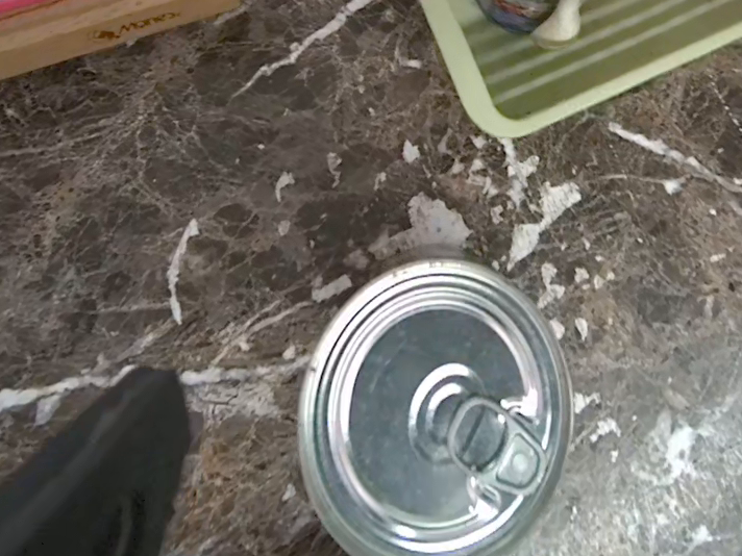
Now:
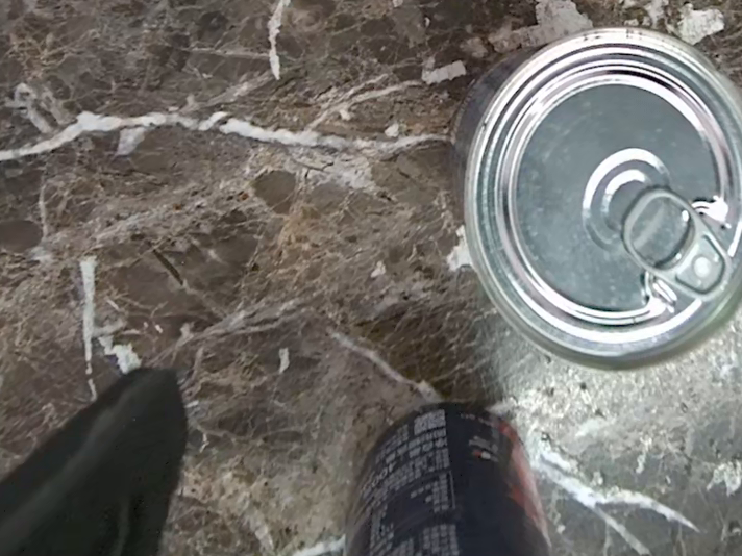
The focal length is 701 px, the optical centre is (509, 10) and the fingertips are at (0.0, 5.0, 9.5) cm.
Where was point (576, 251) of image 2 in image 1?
[407, 469]
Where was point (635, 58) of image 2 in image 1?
[440, 284]
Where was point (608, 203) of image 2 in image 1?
[431, 419]
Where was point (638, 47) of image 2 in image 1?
[442, 274]
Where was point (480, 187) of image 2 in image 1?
[315, 428]
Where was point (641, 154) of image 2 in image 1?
[456, 368]
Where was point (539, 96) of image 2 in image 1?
[360, 333]
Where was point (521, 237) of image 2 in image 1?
[356, 467]
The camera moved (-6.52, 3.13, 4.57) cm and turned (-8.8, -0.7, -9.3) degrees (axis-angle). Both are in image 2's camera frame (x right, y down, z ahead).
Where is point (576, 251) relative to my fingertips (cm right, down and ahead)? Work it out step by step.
Match in image 1: (407, 469)
Lens distortion: small
Corrected for the turn = (407, 469) rotated by (8.8, 0.7, 9.3) degrees = (365, 309)
Shift in x = 365 − 576 = -211 px
Pixels from centre = 365 − 509 = -144 px
Depth = (focal length × move right − pixels from centre × move ahead) ÷ shift = (701 × (-6.52) − (-144) × 4.57) ÷ (-211) = (-4570.52 − (-658.08)) ÷ (-211) = -3912.44 ÷ (-211) = 18.5 cm
Right of the camera ≈ 1.8 cm
Down from the camera ≈ 6.0 cm
Offset = (right, down, depth) − fingertips = (1.8, 6.0, 18.5) − (0.0, 5.0, 9.5) = (1.8, 1.0, 9.0) cm
Between the fingers? no
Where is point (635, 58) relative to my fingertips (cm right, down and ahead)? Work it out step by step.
Match in image 1: (440, 284)
Lens distortion: small
Corrected for the turn = (440, 284) rotated by (8.8, 0.7, 9.3) degrees = (419, 153)
Shift in x = 419 − 635 = -216 px
Pixels from centre = 419 − 509 = -90 px
Depth = (focal length × move right − pixels from centre × move ahead) ÷ shift = (701 × (-6.52) − (-90) × 4.57) ÷ (-216) = (-4570.52 − (-411.3)) ÷ (-216) = -4159.22 ÷ (-216) = 19.3 cm
Right of the camera = (x − centre x) × depth ÷ focal length = (635 − 509) × 19.3 ÷ 701 = 3.5 cm
Down from the camera = (y − centre y) × depth ÷ focal length = (58 − 10) × 19.3 ÷ 701 = 1.3 cm
Offset = (right, down, depth) − fingertips = (3.5, 1.3, 19.3) − (0.0, 5.0, 9.5) = (3.5, -3.7, 9.8) cm
Between the fingers? no
